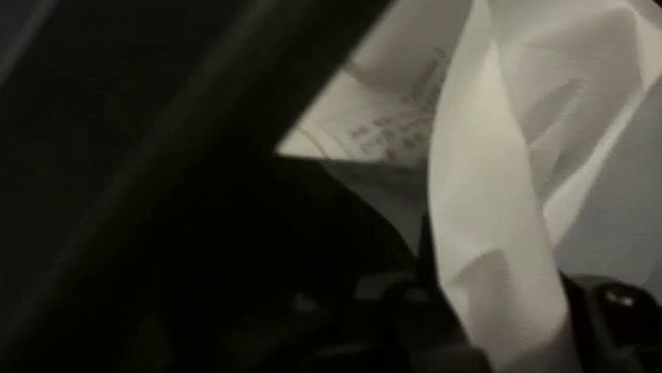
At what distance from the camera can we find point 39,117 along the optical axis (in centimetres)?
6.9

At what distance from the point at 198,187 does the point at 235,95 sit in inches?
0.40

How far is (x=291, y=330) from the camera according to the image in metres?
0.113

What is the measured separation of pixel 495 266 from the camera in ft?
0.421

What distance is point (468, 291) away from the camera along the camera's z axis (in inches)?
4.98

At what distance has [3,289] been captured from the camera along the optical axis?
2.88 inches

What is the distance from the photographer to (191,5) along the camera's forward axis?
0.209 feet

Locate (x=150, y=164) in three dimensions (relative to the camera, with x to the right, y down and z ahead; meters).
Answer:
(-0.016, -0.002, 0.068)

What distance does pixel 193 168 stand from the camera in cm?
6.9

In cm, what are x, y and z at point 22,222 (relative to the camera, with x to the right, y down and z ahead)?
(-2.9, 0.3, 7.2)

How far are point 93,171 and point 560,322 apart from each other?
0.088 metres

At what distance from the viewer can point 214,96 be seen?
6.6cm

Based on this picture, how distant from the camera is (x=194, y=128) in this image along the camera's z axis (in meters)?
0.067

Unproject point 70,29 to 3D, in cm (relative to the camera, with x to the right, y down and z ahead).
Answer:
(-2.3, -1.4, 6.7)

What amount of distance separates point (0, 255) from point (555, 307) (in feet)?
0.296
